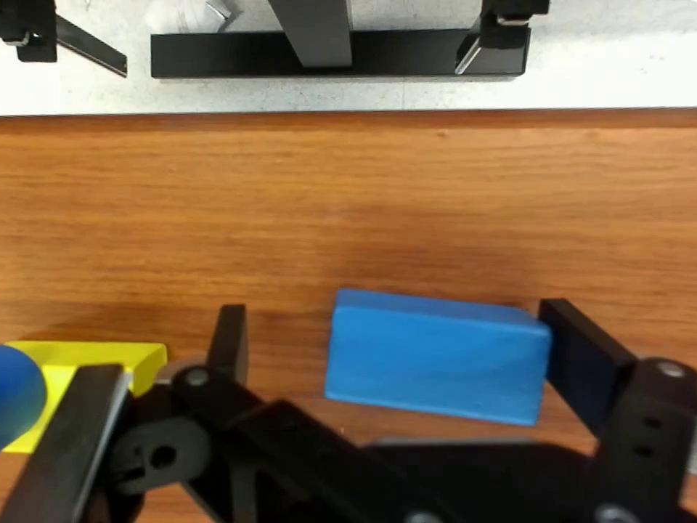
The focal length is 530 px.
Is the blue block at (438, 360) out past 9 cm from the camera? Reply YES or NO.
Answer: YES
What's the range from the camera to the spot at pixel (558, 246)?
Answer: approximately 18.0 cm
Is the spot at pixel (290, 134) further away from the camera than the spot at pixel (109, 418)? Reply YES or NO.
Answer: YES
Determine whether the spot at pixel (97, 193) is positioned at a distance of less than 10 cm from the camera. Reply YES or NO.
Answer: NO
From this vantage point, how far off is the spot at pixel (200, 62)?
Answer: approximately 90.2 cm
